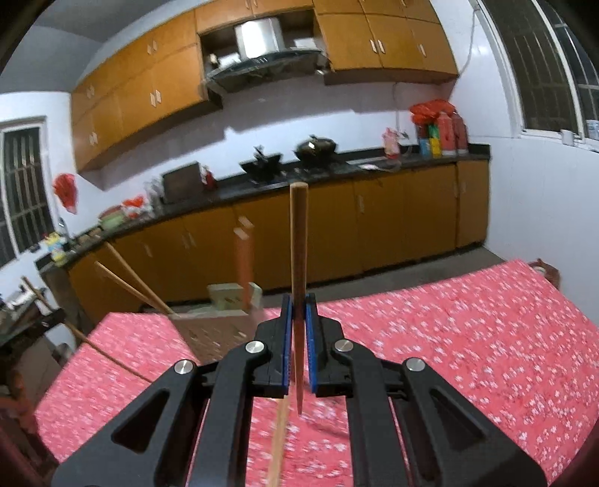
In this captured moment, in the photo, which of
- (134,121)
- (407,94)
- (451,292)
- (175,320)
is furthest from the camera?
(407,94)

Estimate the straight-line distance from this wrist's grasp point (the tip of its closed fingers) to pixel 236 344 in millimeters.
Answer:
203

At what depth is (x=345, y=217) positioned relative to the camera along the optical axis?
143.9 centimetres

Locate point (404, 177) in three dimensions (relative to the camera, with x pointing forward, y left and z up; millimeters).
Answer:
(1334, -676, 421)

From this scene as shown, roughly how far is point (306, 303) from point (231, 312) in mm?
179

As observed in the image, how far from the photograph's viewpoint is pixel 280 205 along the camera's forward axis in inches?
55.42

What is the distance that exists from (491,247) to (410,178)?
101.5 cm

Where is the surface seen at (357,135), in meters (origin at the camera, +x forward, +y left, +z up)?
(1.758, -0.491, 0.913)

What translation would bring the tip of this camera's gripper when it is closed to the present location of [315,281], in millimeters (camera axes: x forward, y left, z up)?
(1494, -111, -235)

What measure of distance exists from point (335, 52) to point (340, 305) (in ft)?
5.423

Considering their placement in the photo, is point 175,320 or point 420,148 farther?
point 420,148

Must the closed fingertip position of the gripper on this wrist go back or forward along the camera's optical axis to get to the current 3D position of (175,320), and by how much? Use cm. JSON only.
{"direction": "forward", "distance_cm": 13.8}

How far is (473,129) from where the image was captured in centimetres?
132.0

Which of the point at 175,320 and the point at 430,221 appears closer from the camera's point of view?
the point at 175,320

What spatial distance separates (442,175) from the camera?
1.316m

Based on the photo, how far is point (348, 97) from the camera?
1644 millimetres

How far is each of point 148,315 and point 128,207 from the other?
1.871 meters

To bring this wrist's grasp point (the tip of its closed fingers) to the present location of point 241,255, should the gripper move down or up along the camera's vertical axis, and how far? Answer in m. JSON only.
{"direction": "up", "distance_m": 0.025}

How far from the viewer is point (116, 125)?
1318 millimetres

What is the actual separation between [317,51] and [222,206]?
1232 millimetres

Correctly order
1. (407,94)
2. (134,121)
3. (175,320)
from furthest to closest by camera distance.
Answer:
(407,94), (134,121), (175,320)

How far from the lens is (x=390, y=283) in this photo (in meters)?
1.490

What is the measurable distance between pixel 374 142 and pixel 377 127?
0.144m

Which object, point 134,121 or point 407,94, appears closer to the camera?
point 134,121

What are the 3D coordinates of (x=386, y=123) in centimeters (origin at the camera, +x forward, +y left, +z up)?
(171.0, -75.8, 104.3)

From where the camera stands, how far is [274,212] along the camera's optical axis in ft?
4.669

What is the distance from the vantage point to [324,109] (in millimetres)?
1687
